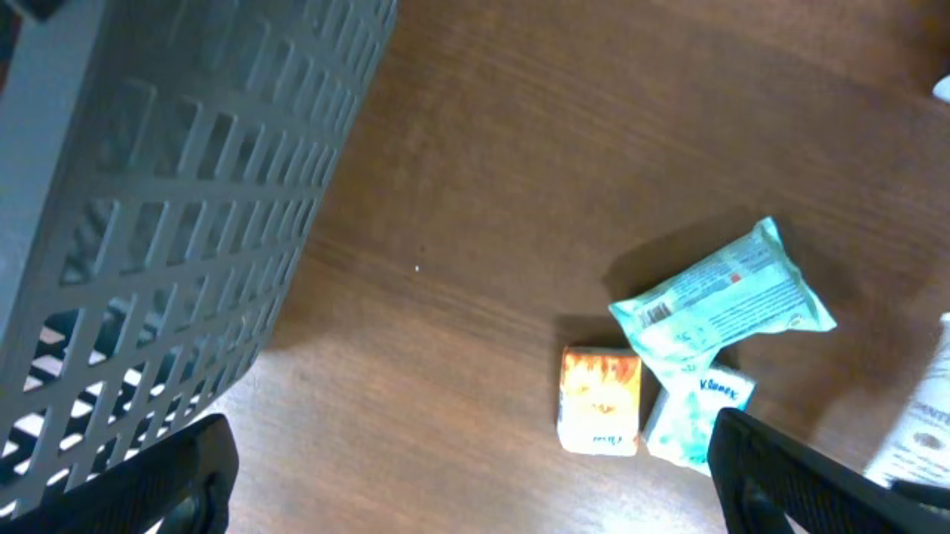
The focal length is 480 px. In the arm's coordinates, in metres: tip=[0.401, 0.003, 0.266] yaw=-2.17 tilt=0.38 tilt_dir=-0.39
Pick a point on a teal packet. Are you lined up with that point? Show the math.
Teal packet: pixel (739, 295)
Spot straight below the gripper: (507, 283)
Gap right in the picture ≈ 0.156 m
Gap up in the picture ≈ -0.001 m
Picture right, in the arm's axes = (cos(yaw), sin(yaw)) = (cos(-2.17), sin(-2.17)) = (-0.564, -0.826)
Picture up, in the arm's axes = (-sin(yaw), cos(yaw)) = (0.826, -0.564)
Move = gap right × picture right + gap up × picture up = 0.156 × (-0.564, -0.826) + (-0.001) × (0.826, -0.564) = (-0.089, -0.128) m
New position = tip + move = (0.401, 0.003) + (-0.089, -0.128) = (0.312, -0.125) m
Distance to move = √((-0.089)² + (-0.128)²) = 0.156 m
Lined up (within 0.02 m)? 0.156 ≥ 0.02, so no
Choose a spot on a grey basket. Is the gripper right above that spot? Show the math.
Grey basket: pixel (180, 103)
Spot straight below the gripper: (507, 283)
Gap right in the picture ≈ -0.105 m
Gap up in the picture ≈ 0.083 m
Picture right, in the arm's axes = (cos(yaw), sin(yaw)) = (cos(-2.17), sin(-2.17)) = (-0.564, -0.826)
Picture up, in the arm's axes = (-sin(yaw), cos(yaw)) = (0.826, -0.564)
Move = gap right × picture right + gap up × picture up = -0.105 × (-0.564, -0.826) + 0.083 × (0.826, -0.564) = (0.128, 0.040) m
New position = tip + move = (0.401, 0.003) + (0.128, 0.040) = (0.529, 0.043) m
Distance to move = √(0.128² + 0.040²) = 0.134 m
Lined up (within 0.02 m)? 0.134 ≥ 0.02, so no
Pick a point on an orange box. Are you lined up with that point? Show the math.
Orange box: pixel (598, 413)
Spot straight below the gripper: (507, 283)
Gap right in the picture ≈ 0.067 m
Gap up in the picture ≈ -0.090 m
Picture right, in the arm's axes = (cos(yaw), sin(yaw)) = (cos(-2.17), sin(-2.17)) = (-0.564, -0.826)
Picture up, in the arm's axes = (-sin(yaw), cos(yaw)) = (0.826, -0.564)
Move = gap right × picture right + gap up × picture up = 0.067 × (-0.564, -0.826) + (-0.090) × (0.826, -0.564) = (-0.112, -0.005) m
New position = tip + move = (0.401, 0.003) + (-0.112, -0.005) = (0.289, -0.002) m
Distance to move = √((-0.112)² + (-0.005)²) = 0.112 m
Lined up (within 0.02 m)? 0.112 ≥ 0.02, so no
